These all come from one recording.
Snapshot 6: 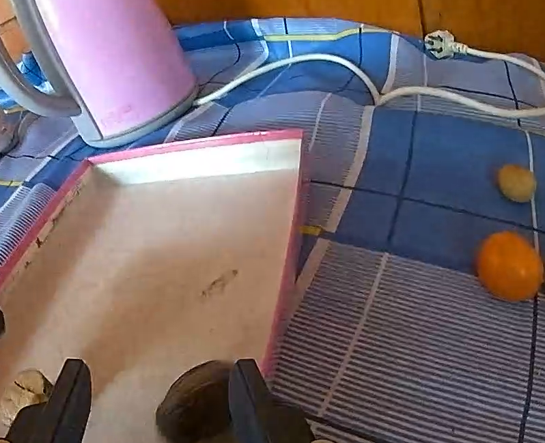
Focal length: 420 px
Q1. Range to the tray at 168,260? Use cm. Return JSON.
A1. {"value_cm": 25.6}

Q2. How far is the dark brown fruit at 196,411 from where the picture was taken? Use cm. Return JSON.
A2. {"value_cm": 15.0}

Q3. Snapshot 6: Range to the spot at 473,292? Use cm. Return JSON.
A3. {"value_cm": 20.7}

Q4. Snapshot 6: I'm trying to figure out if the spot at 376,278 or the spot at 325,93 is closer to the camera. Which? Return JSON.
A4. {"value": "spot at 376,278"}

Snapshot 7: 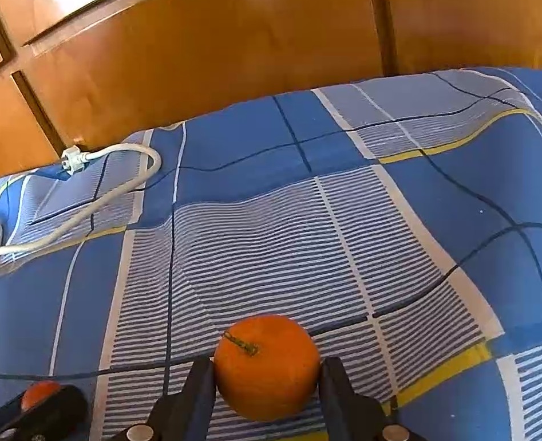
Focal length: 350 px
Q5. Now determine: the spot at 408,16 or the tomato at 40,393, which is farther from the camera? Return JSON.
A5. {"value": "spot at 408,16"}

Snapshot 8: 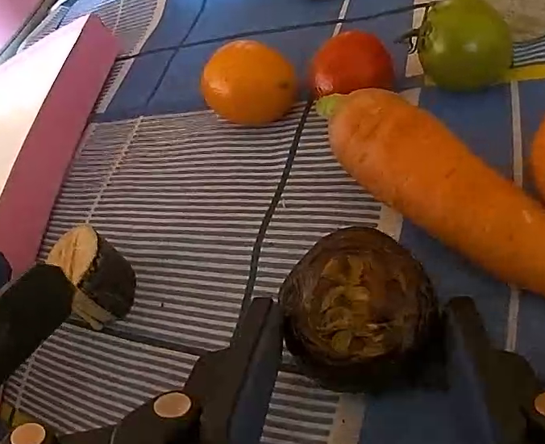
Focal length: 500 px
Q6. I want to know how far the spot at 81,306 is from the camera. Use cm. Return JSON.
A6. {"value_cm": 16.6}

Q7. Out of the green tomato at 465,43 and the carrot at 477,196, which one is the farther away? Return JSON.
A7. {"value": "green tomato"}

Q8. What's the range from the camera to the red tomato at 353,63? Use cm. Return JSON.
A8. {"value_cm": 16.3}

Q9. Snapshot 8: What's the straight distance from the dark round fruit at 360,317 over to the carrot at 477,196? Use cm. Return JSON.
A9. {"value_cm": 4.2}

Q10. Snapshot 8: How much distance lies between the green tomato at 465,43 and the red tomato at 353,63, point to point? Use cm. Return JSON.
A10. {"value_cm": 4.0}

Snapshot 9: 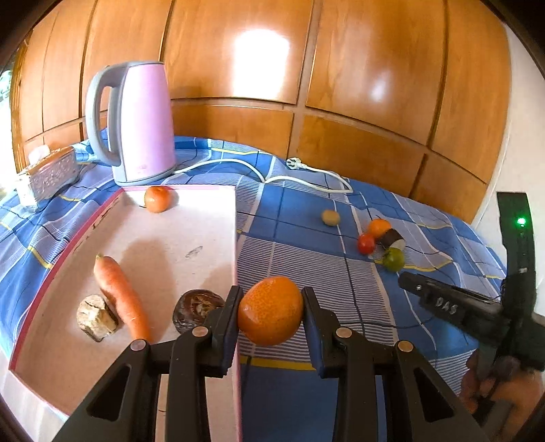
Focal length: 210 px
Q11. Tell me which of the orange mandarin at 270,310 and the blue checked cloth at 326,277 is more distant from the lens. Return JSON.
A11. {"value": "blue checked cloth"}

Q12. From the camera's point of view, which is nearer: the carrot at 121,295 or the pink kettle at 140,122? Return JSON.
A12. {"value": "carrot"}

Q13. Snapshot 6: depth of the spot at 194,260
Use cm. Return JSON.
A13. {"value_cm": 25.2}

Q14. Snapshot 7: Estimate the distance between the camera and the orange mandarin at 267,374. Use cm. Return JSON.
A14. {"value_cm": 10.3}

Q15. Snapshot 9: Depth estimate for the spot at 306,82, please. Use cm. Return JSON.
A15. {"value_cm": 39.7}

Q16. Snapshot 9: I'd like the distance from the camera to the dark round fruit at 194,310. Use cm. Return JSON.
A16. {"value_cm": 13.3}

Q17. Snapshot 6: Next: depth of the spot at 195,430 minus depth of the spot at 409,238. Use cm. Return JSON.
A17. {"value_cm": -9.2}

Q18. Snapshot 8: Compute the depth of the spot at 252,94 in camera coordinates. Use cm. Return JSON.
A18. {"value_cm": 18.2}

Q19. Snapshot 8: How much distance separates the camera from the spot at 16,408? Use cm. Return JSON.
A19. {"value_cm": 17.6}

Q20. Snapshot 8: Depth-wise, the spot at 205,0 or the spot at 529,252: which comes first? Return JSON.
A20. {"value": "spot at 529,252"}

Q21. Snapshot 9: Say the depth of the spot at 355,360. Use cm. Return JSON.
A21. {"value_cm": 5.9}

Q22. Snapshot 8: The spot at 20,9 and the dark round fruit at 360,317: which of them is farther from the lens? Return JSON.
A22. {"value": "spot at 20,9"}

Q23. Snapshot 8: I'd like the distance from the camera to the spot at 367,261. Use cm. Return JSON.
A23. {"value_cm": 11.6}

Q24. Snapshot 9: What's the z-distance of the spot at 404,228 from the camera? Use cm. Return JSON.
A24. {"value_cm": 35.7}

